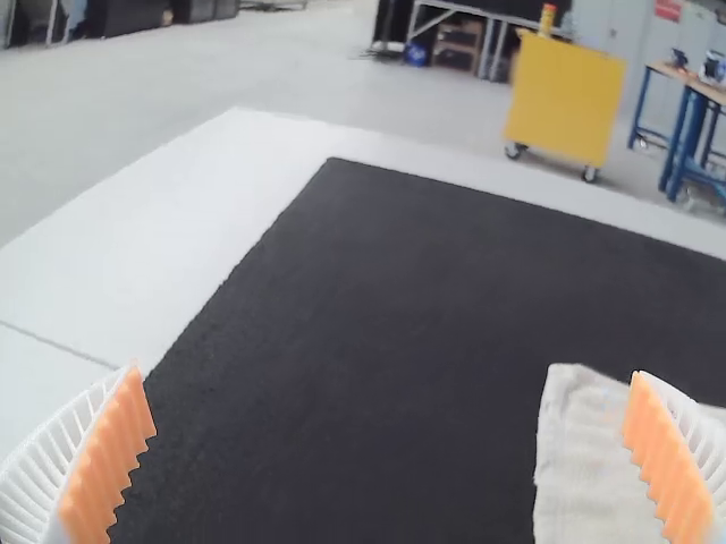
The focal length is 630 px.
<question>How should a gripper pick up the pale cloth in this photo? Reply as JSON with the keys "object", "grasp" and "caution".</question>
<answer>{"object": "pale cloth", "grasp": "pinch a corner or folded edge between the fingers and lift slowly", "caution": "avoid dragging the fingertips hard against the black surface"}</answer>
<question>From this vantage point, how far off is the surface at (x=403, y=286)? (Unit: inches)</question>
<answer>23.2 inches</answer>
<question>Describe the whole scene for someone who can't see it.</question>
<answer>A gripper with white ribbed fingers and orange pads is held over a black surface with a pale border, and a whitish cloth lies at the lower right. Behind it is a workshop with a light grey floor, a yellow cart on wheels and a workbench with blue legs.</answer>
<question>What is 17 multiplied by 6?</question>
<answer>102</answer>
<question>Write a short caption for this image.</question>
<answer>Robot gripper above a cloth in a workshop</answer>
